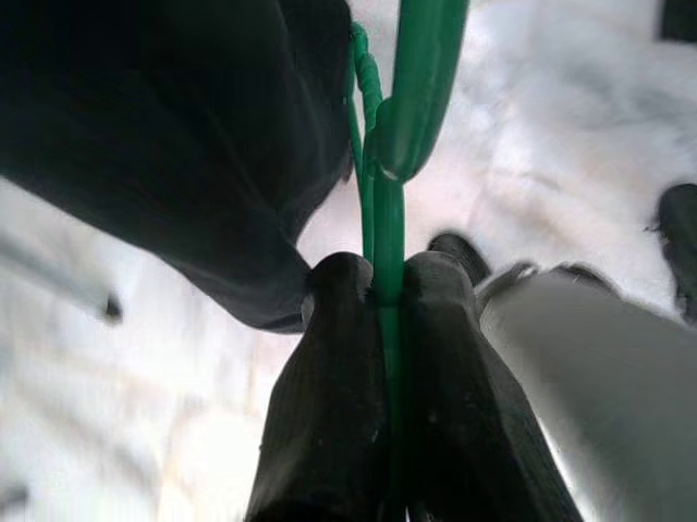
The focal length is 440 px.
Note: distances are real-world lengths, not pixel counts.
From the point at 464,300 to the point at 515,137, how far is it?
1.805 ft

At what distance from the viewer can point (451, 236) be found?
23.23 inches

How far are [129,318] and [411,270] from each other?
711 mm

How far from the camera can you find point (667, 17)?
0.531 m

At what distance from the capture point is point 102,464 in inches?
28.59

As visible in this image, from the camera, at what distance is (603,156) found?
0.552 meters

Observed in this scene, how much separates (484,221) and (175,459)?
601mm

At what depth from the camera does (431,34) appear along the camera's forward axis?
61mm

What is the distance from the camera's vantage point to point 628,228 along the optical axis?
0.555 metres

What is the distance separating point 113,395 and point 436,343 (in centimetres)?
78.4

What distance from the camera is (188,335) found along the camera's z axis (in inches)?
26.57

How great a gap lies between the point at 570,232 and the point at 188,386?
1.962 ft

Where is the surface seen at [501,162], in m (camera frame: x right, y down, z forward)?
(0.195, -0.133, 0.570)

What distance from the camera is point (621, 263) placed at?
561 millimetres

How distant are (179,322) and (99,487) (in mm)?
334

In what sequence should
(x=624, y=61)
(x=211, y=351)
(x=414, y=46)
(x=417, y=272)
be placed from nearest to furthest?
(x=414, y=46) → (x=417, y=272) → (x=624, y=61) → (x=211, y=351)

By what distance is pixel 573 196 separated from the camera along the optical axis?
0.561m

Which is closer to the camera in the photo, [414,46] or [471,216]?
[414,46]

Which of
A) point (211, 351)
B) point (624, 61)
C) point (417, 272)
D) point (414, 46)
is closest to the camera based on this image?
point (414, 46)

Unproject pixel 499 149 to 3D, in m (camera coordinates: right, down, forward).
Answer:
(0.192, -0.150, 0.569)

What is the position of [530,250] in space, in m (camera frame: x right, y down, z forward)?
(0.235, -0.018, 0.573)

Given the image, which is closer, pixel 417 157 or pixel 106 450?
pixel 417 157

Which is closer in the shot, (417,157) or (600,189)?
(417,157)
